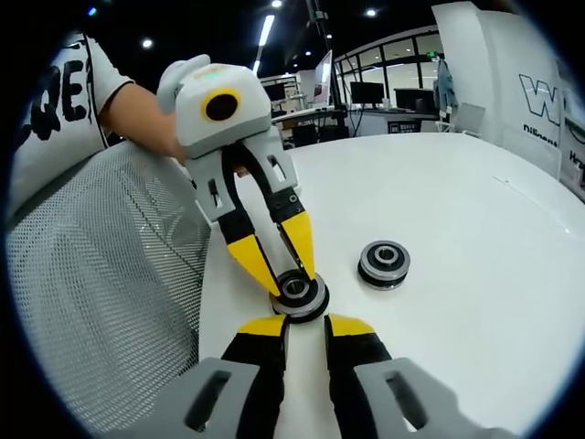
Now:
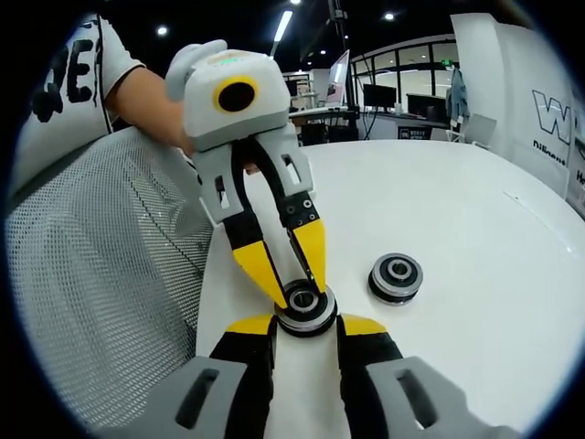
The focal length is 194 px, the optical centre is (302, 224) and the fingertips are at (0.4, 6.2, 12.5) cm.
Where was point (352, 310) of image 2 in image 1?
[341, 303]
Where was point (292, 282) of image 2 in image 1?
[285, 272]
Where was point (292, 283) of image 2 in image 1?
[284, 274]
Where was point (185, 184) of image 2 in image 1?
[180, 191]
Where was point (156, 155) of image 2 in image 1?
[152, 165]
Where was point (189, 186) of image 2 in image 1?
[184, 192]
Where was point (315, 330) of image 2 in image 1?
[308, 315]
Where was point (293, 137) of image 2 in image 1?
[277, 139]
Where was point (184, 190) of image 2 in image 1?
[180, 197]
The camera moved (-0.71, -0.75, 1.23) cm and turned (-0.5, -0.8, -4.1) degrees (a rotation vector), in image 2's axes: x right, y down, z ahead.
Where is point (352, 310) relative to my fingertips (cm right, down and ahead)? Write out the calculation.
Same point in image 1: (341, 303)
Lens distortion: too large to triangulate
Estimated depth ≈ 13.1 cm
Right of the camera ≈ 3.8 cm
Down from the camera ≈ 6.4 cm
From the fingertips = (right, down, depth) − fingertips = (3.8, 6.4, 13.1) − (0.4, 6.2, 12.5) = (3.4, 0.2, 0.6) cm
Between the fingers? maybe
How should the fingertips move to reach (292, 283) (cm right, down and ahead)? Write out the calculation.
Same point in image 1: (284, 274)
Lens distortion: too large to triangulate
Estimated depth ≈ 13.7 cm
Right of the camera ≈ -0.7 cm
Down from the camera ≈ 4.4 cm
From the fingertips = (right, down, depth) − fingertips = (-0.7, 4.4, 13.7) − (0.4, 6.2, 12.5) = (-1.1, -1.8, 1.2) cm
Between the fingers? no
